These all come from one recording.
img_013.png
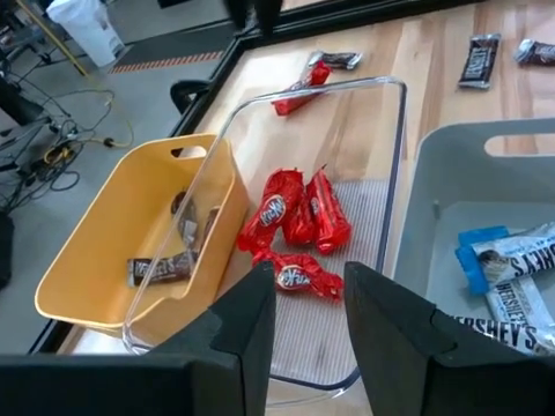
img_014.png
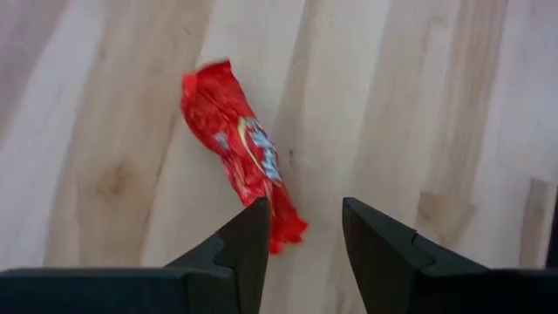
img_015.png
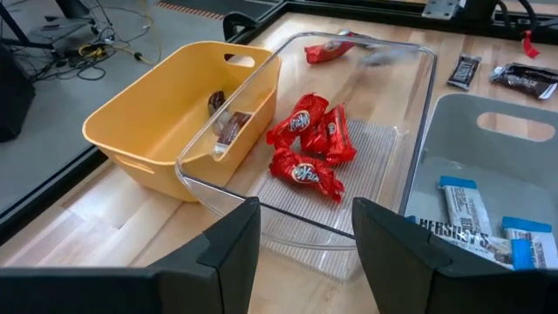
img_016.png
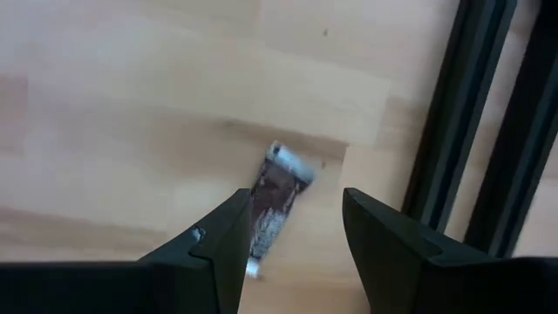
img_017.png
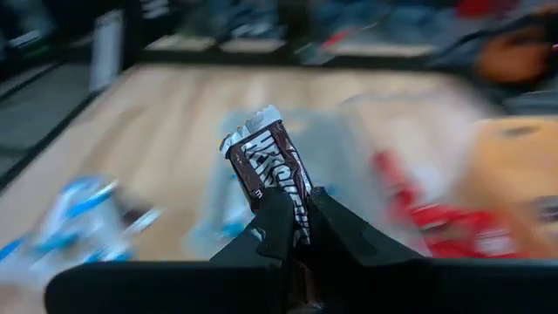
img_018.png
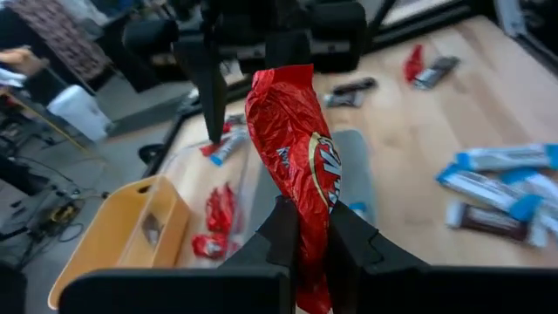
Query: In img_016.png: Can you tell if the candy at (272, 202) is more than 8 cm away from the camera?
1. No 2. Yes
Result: 2. Yes
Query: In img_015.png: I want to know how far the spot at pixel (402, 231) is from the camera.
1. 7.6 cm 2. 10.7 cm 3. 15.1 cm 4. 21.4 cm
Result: 1. 7.6 cm
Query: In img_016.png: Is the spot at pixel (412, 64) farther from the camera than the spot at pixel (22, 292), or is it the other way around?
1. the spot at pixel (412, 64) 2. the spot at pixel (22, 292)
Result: 1. the spot at pixel (412, 64)
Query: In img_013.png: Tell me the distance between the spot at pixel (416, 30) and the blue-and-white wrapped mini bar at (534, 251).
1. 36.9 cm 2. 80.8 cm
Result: 1. 36.9 cm
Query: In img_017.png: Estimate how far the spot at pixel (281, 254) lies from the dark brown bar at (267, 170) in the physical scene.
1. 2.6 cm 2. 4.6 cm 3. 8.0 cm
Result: 2. 4.6 cm
